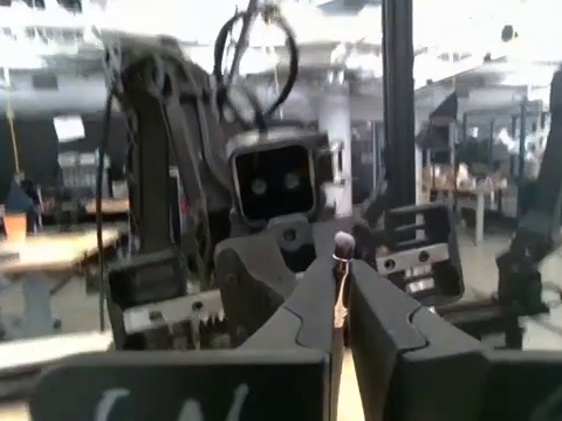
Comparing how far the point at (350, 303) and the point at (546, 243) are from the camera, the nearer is the point at (350, 303).
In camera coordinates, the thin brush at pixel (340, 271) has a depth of 0.3 ft.
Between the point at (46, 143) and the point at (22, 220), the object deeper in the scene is the point at (46, 143).
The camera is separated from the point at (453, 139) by 14.3 ft.
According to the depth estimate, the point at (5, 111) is 12.9 ft from the camera.
